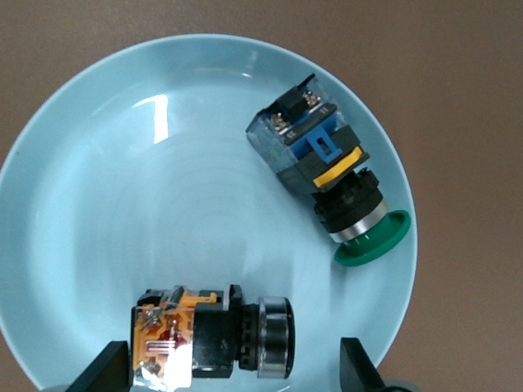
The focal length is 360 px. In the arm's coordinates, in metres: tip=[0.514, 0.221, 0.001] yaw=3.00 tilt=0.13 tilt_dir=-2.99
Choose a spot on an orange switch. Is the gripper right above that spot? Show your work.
Orange switch: pixel (211, 338)
Spot straight below the gripper: (236, 347)
Gap right in the picture ~ -0.011 m
Gap up in the picture ~ 0.014 m
Picture right, in the arm's axes = (cos(yaw), sin(yaw)) = (cos(3.00), sin(3.00)) = (-0.990, 0.141)
Picture up, in the arm's axes = (-sin(yaw), cos(yaw)) = (-0.141, -0.990)
Move = gap right * picture right + gap up * picture up = -0.011 * (-0.990, 0.141) + 0.014 * (-0.141, -0.990) = (0.009, -0.015) m
Goal = tip + move = (0.514, 0.221) + (0.009, -0.015) = (0.523, 0.206) m
Distance to move = sqrt(0.009**2 + (-0.015)**2) = 0.017 m
Lined up (within 0.02 m)? 0.017 < 0.02, so yes
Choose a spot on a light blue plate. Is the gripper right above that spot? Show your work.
Light blue plate: pixel (100, 172)
Spot straight below the gripper: (236, 347)
Gap right in the picture ~ -0.060 m
Gap up in the picture ~ 0.082 m
Picture right, in the arm's axes = (cos(yaw), sin(yaw)) = (cos(3.00), sin(3.00)) = (-0.990, 0.141)
Picture up, in the arm's axes = (-sin(yaw), cos(yaw)) = (-0.141, -0.990)
Move = gap right * picture right + gap up * picture up = -0.060 * (-0.990, 0.141) + 0.082 * (-0.141, -0.990) = (0.048, -0.090) m
Goal = tip + move = (0.514, 0.221) + (0.048, -0.090) = (0.562, 0.131) m
Distance to move = sqrt(0.048**2 + (-0.090)**2) = 0.102 m
Lined up (within 0.02 m)? 0.102 >= 0.02, so no
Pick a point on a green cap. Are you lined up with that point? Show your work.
Green cap: pixel (374, 241)
Spot straight below the gripper: (236, 347)
Gap right in the picture ~ 0.061 m
Gap up in the picture ~ 0.049 m
Picture right, in the arm's axes = (cos(yaw), sin(yaw)) = (cos(3.00), sin(3.00)) = (-0.990, 0.141)
Picture up, in the arm's axes = (-sin(yaw), cos(yaw)) = (-0.141, -0.990)
Move = gap right * picture right + gap up * picture up = 0.061 * (-0.990, 0.141) + 0.049 * (-0.141, -0.990) = (-0.067, -0.040) m
Goal = tip + move = (0.514, 0.221) + (-0.067, -0.040) = (0.447, 0.181) m
Distance to move = sqrt((-0.067)**2 + (-0.040)**2) = 0.078 m
Lined up (within 0.02 m)? 0.078 >= 0.02, so no
